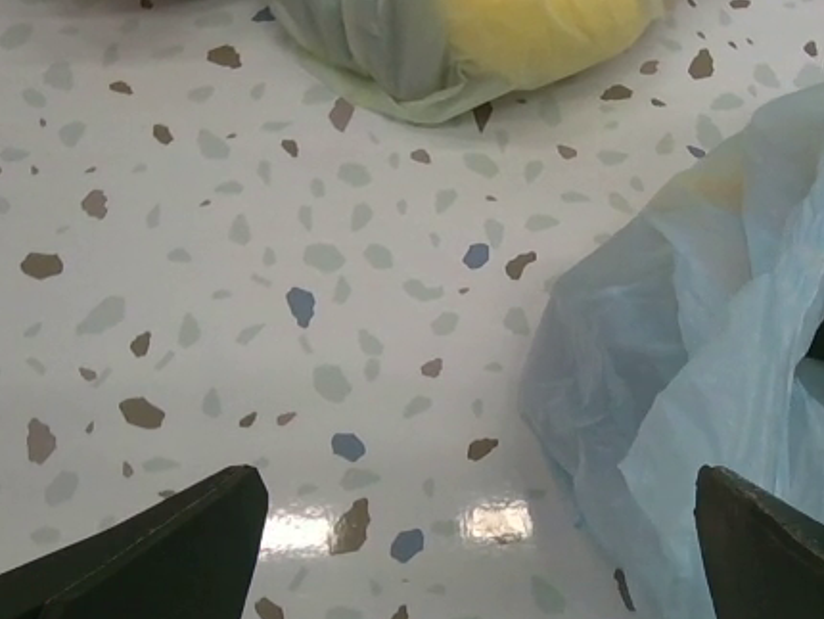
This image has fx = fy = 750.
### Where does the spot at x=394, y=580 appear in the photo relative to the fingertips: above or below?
Below.

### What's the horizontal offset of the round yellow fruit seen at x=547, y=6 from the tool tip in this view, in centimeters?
Right: 2.3 centimetres.

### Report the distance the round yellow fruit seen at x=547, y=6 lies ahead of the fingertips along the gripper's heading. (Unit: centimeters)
26.0 centimetres.

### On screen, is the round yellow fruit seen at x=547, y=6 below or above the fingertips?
Above.

